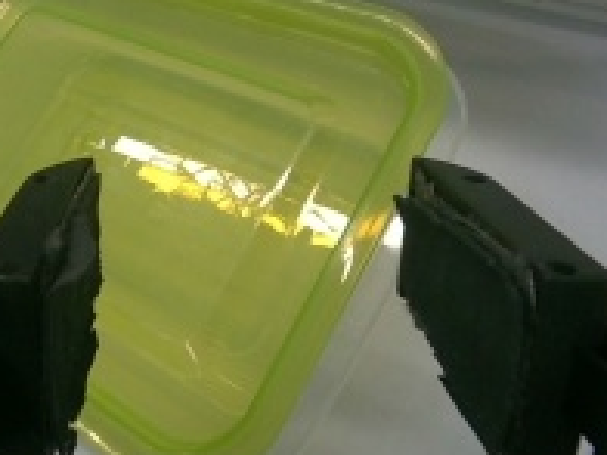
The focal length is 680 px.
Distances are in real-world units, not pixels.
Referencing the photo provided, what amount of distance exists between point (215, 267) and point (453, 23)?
0.100m

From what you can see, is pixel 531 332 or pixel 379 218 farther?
pixel 379 218

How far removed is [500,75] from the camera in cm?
19.4

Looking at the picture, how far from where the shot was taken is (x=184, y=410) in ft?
0.596

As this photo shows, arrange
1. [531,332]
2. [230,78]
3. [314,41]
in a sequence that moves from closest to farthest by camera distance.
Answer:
[531,332] < [314,41] < [230,78]

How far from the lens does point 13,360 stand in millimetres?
71

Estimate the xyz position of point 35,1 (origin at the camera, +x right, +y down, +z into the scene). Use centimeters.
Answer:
(-8.2, -6.9, 19.2)

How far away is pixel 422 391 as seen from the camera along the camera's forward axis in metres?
0.171

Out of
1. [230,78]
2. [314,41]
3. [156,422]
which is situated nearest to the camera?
[314,41]

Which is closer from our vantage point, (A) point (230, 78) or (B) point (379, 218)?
(B) point (379, 218)

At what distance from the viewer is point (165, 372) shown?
0.186 metres

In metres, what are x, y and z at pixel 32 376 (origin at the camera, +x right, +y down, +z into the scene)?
(-0.030, 0.016, 0.071)

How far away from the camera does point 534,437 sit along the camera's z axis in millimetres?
81

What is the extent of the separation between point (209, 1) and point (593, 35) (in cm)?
10.3

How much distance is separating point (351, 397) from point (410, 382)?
15 mm

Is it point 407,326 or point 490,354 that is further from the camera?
point 407,326

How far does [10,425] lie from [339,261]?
0.233 feet

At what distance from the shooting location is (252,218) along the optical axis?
19.5 centimetres

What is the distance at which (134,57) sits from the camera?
0.222 metres

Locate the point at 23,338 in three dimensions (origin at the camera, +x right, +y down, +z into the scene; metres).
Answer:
(-0.030, 0.012, 0.070)

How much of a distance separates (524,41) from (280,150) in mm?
74

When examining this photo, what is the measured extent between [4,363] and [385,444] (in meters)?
0.117

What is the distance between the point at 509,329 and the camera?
8.0cm
